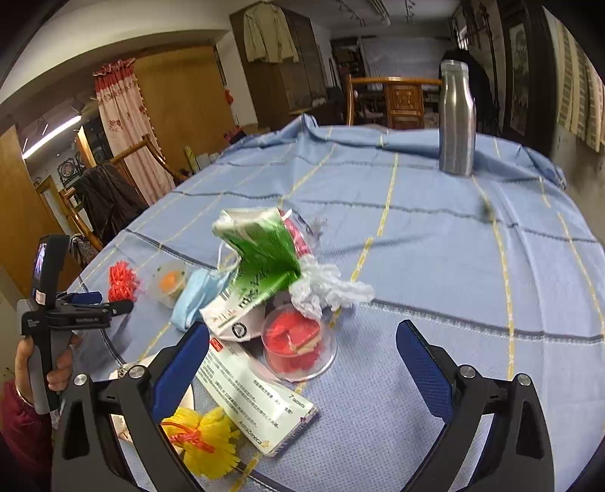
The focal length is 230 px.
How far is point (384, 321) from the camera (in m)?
0.172
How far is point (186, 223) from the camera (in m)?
0.373
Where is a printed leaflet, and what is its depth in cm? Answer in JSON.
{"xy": [257, 397], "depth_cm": 12.4}
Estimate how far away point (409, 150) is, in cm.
42.5
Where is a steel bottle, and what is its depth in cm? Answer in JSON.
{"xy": [456, 121], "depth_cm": 27.7}
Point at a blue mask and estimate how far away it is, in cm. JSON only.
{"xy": [197, 295], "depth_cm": 19.5}
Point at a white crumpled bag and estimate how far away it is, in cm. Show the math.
Pixel: (324, 291)
Edge pixels: (317, 321), (339, 271)
Size in pixels = √((339 - 317)² + (321 - 271)²) = 55 px
Real size ≈ 3.5 cm
Depth = focal length × real size / size in pixels = 230 × 3.5 / 55 = 14.6 cm
